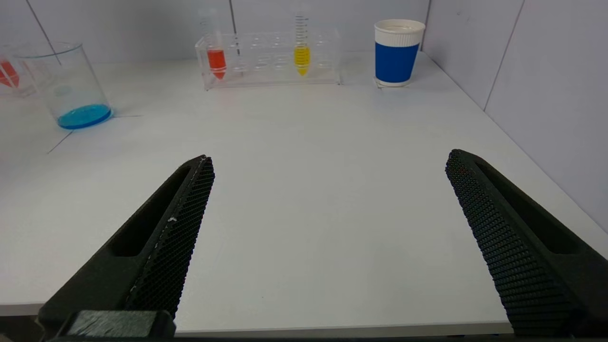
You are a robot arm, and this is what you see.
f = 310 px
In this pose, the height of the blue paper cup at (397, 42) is 9cm.
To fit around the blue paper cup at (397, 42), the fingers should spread 6cm.
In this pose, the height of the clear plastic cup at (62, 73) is 10cm.
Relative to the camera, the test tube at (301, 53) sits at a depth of 51cm.
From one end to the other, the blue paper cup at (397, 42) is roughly 11cm.
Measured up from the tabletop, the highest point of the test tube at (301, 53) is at 8cm.
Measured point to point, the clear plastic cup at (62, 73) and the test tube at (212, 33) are 31cm apart.
